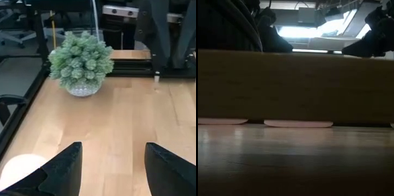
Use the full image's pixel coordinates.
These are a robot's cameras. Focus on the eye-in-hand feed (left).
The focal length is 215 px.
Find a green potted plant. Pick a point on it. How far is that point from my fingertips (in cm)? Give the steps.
Where the fingertips would meet: at (115, 151), depth ≈ 11.0 cm
Green potted plant: at (80, 63), depth ≈ 44.8 cm
Forward = object depth - fingertip depth = 44.8 - 11.0 = 33.8 cm
Right of the fingertips ≈ -4.1 cm
Down from the fingertips ≈ -12.5 cm
Straight-line distance = sqrt(forward^2 + right^2 + down^2) = sqrt(33.8^2 + (-4.1)^2 + (-12.5)^2) = 36.3 cm
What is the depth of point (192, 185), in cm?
6.4
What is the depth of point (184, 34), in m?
0.23
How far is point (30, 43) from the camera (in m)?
3.10
